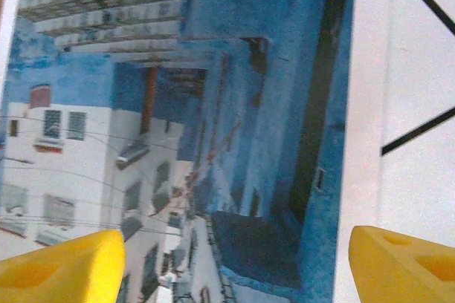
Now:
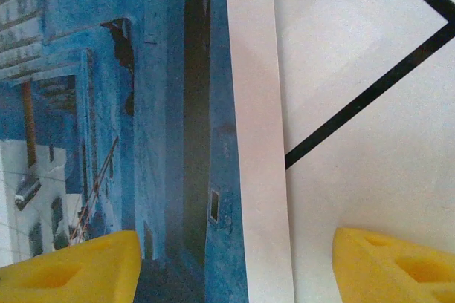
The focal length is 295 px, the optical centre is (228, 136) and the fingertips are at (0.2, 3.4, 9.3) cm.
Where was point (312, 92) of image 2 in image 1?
[406, 109]
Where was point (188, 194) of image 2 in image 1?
[298, 169]
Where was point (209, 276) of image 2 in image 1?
[306, 231]
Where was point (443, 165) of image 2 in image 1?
out of view
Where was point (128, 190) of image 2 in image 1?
[243, 162]
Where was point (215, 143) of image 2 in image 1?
[327, 136]
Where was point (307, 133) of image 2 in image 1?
[399, 134]
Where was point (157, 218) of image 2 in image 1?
[267, 186]
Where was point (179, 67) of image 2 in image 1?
[306, 80]
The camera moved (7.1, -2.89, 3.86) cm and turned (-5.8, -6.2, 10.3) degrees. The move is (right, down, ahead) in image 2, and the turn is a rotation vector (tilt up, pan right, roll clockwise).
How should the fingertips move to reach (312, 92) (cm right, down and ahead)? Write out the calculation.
Same point in image 1: (406, 109)
Lens distortion: small
With the camera's turn undone = (406, 109) rotated by (5.8, 6.2, -10.3) degrees = (446, 38)
Parallax in x = 446 - 312 = 134 px
Pixels from centre = 446 - 228 = 218 px
Depth = (focal length * move right - pixels from centre * move ahead) / parallax = (295 * 7.1 - 218 * 3.86) / 134 = (2094.5 - 841.48) / 134 = 1253.02 / 134 = 9.4 cm
Right of the camera = (x - centre x) * depth / focal length = (312 - 228) * 9.4 / 295 = 2.7 cm
Down from the camera = (y - centre y) * depth / focal length = (92 - 136) * 9.4 / 295 = -1.4 cm
Offset = (right, down, depth) - fingertips = (2.7, -1.4, 9.4) - (0.2, 3.4, 9.3) = (2.5, -4.8, 0.1) cm
Would the fingertips close on that exact spot? no
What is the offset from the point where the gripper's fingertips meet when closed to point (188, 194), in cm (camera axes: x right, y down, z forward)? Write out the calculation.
Same point in image 1: (298, 169)
Lens distortion: small
With the camera's turn undone = (298, 169) rotated by (5.8, 6.2, -10.3) degrees = (335, 123)
Parallax in x = 335 - 188 = 147 px
Pixels from centre = 335 - 228 = 107 px
Depth = (focal length * move right - pixels from centre * move ahead) / parallax = (295 * 7.1 - 107 * 3.86) / 147 = (2094.5 - 413.02) / 147 = 1681.48 / 147 = 11.4 cm
Right of the camera = (x - centre x) * depth / focal length = (188 - 228) * 11.4 / 295 = -1.5 cm
Down from the camera = (y - centre y) * depth / focal length = (194 - 136) * 11.4 / 295 = 2.2 cm
Offset = (right, down, depth) - fingertips = (-1.5, 2.2, 11.4) - (0.2, 3.4, 9.3) = (-1.7, -1.2, 2.1) cm
Would the fingertips close on that exact spot? no
